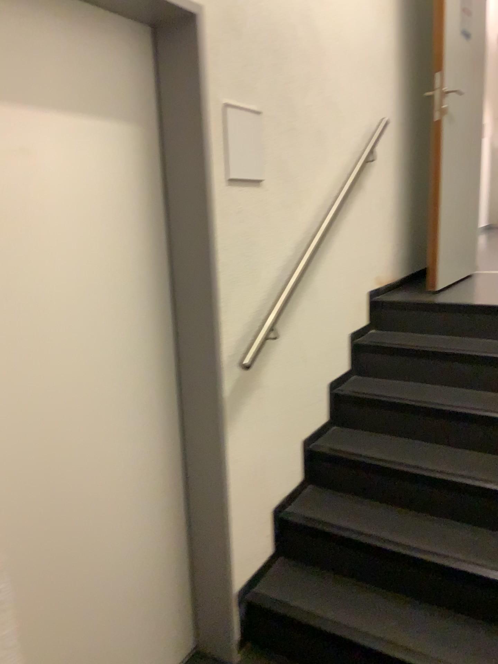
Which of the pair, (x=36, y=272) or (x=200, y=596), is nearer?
(x=36, y=272)

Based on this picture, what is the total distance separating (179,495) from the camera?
1.79 m

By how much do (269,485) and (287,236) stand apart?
94cm

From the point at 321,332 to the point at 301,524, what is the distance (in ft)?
2.65

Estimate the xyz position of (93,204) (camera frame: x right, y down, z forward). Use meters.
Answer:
(-0.40, -0.31, 1.41)

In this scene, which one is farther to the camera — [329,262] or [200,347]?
[329,262]

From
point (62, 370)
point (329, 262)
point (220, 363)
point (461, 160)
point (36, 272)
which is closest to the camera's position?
point (36, 272)

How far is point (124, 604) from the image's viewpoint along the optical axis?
5.31 feet

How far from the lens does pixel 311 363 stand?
2.34 metres

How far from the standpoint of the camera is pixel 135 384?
1.59 m

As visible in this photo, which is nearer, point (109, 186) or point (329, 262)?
point (109, 186)

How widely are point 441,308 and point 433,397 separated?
626 mm

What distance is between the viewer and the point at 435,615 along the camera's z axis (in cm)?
179

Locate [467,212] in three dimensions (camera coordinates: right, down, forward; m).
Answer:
(1.42, -0.72, 3.56)

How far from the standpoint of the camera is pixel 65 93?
1.30 m

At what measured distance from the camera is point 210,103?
5.15ft

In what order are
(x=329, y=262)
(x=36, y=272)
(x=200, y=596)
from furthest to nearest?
(x=329, y=262) → (x=200, y=596) → (x=36, y=272)

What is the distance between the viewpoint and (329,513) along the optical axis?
2.09m

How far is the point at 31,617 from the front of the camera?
131 centimetres

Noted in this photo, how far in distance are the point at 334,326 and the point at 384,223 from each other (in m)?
0.86

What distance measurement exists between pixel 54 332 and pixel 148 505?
0.65 meters

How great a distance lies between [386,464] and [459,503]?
0.93 ft

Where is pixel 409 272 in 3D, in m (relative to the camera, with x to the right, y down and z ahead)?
(1.00, -0.32, 3.41)
